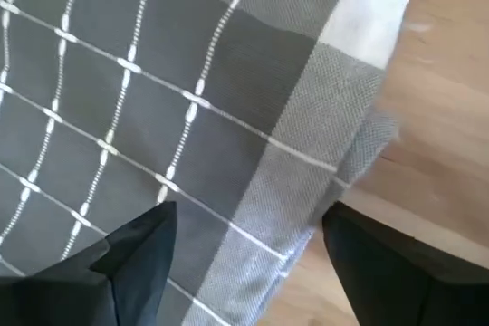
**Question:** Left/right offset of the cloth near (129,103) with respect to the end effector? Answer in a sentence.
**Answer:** Relative to the jaws, the side-to-side position of the cloth near (129,103) is 4.9cm left.

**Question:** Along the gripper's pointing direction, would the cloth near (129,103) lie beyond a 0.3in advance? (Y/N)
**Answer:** Y

